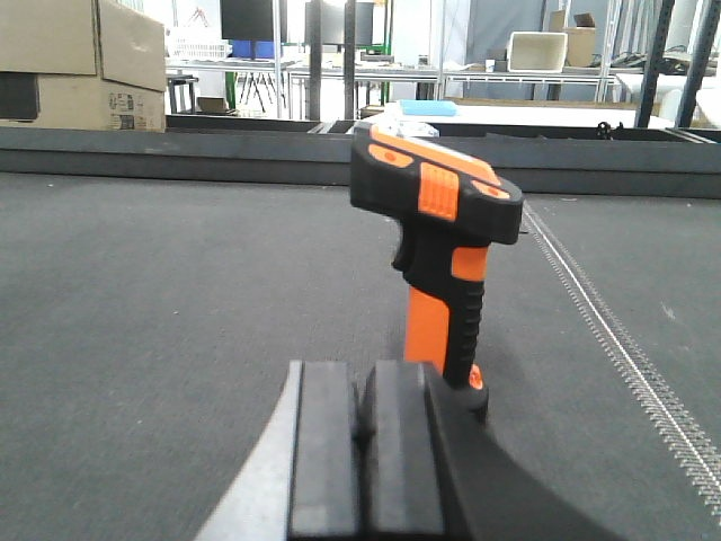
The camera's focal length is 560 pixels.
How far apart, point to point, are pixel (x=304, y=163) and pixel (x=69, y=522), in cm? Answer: 69.6 centimeters
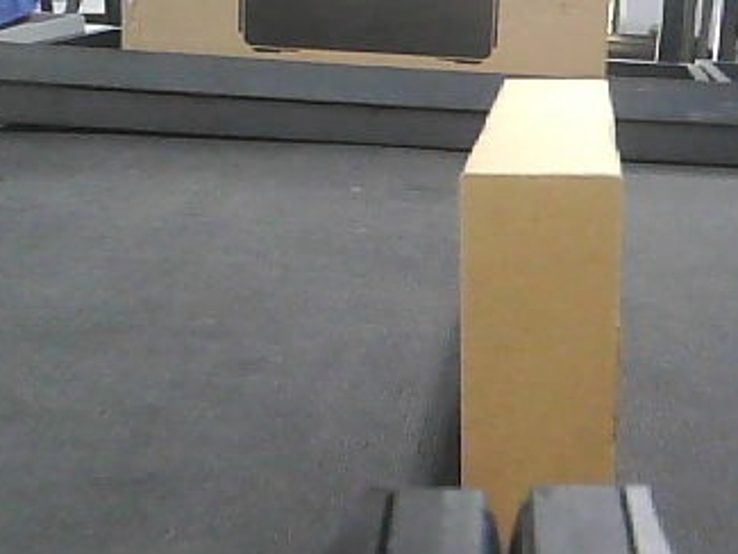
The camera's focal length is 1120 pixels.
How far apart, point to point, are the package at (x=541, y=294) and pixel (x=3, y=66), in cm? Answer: 83.2 centimeters
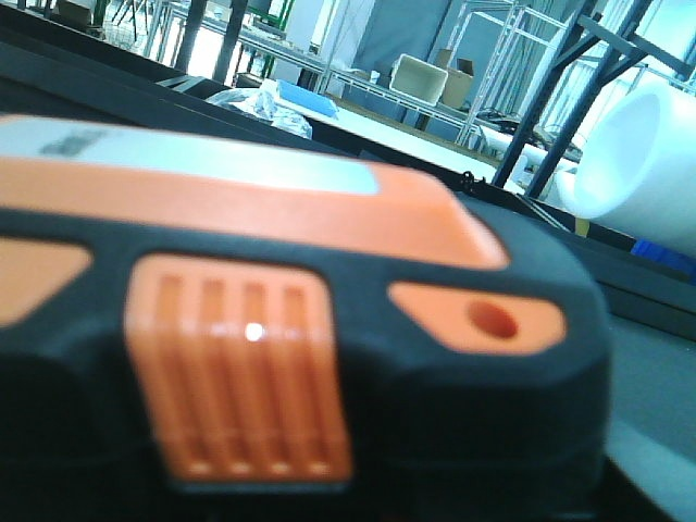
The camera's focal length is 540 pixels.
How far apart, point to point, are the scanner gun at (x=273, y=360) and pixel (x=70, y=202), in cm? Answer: 3.2 centimeters
